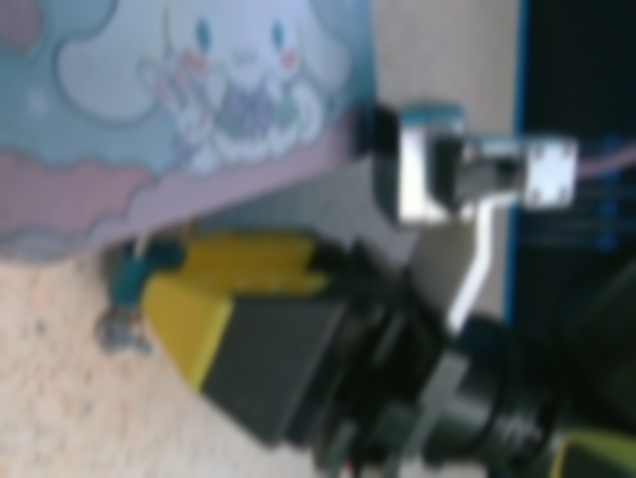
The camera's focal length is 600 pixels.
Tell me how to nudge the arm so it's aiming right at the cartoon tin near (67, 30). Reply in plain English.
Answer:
The alignment correction needed for the cartoon tin near (67, 30) in the gripper's own frame is 4.1 centimetres left and 5.6 centimetres up.
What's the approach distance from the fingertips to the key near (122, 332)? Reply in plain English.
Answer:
Looking down the gripper's axis, the fingertips are behind the key near (122, 332) by 12.1 centimetres.
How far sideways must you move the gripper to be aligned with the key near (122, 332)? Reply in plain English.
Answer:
Lining my fingers up with the key near (122, 332) takes a sideways move of 5.2 centimetres left.
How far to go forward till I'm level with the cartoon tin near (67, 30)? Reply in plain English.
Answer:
Counting only the direction the gripper points, the cartoon tin near (67, 30) is ahead of the jaw tips by 6.6 centimetres.
